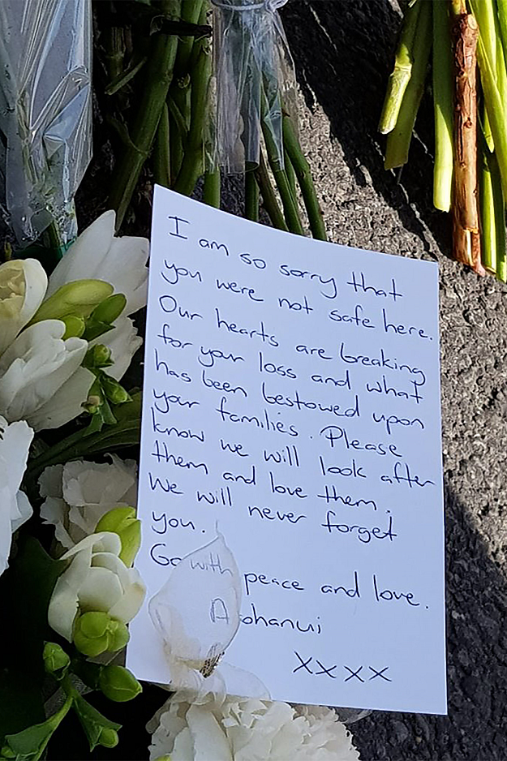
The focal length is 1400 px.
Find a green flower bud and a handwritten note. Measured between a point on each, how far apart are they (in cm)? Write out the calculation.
Green flower bud: pixel (74, 300), depth ~ 43.1 cm
Handwritten note: pixel (290, 467), depth ~ 49.2 cm
Gap in the image plane ~ 8.8 cm
Depth gap = 49.2 - 43.1 = 6.1 cm
Distance = sqrt(gap in the image plane**2 + depth gap**2) = sqrt(8.8**2 + 6.1**2) = 10.7 cm
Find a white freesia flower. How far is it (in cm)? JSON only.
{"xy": [95, 584], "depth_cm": 38.9}
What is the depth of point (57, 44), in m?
0.512
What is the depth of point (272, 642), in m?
0.467
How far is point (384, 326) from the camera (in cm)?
52.9
